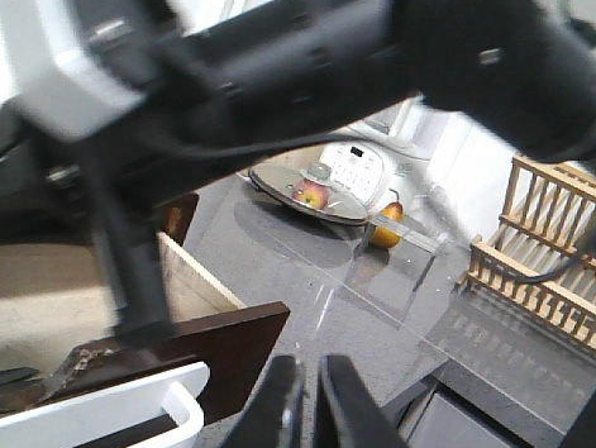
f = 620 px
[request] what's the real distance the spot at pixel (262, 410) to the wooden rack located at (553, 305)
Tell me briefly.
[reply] Approximately 1082 millimetres.
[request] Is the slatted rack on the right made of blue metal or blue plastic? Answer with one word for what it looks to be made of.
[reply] Wood
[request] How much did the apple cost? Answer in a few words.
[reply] Can't tell from the photo
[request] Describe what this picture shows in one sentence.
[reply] A dark robot arm or gripper stretches across a tilted view of a grey counter with fruit, a round dark-rimmed dish, a white device with buttons and a slatted wooden rack.
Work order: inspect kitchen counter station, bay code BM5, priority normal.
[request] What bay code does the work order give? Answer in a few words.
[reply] Bay code BM5
